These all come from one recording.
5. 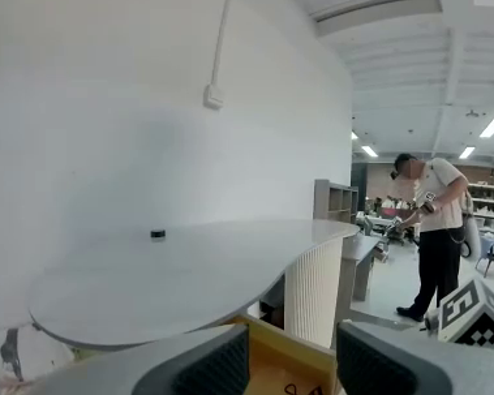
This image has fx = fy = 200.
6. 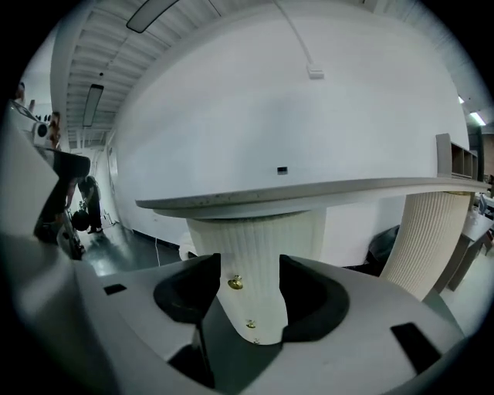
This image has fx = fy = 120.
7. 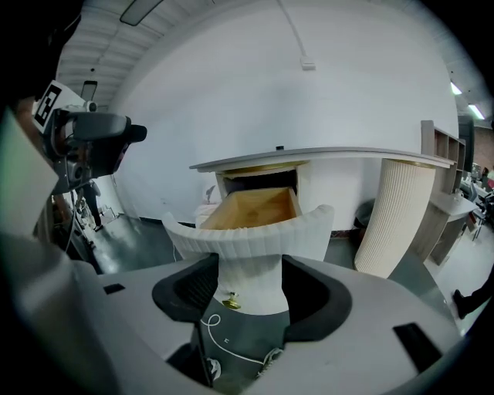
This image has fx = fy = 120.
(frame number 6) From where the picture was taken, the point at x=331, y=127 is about 0.5 meters away.
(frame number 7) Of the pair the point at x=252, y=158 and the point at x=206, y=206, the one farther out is the point at x=206, y=206.
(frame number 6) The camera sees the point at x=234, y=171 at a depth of 0.7 meters.
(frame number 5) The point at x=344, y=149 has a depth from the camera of 2.2 meters.
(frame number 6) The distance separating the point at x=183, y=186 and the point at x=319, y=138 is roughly 1.0 meters.
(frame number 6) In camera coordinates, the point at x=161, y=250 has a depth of 1.2 meters.
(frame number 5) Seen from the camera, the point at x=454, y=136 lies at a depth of 3.0 meters.
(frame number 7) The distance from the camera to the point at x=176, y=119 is 0.9 meters.
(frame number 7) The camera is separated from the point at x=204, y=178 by 1.0 meters.
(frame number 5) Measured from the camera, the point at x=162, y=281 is 0.3 meters away.
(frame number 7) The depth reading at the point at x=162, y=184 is 1.2 meters.
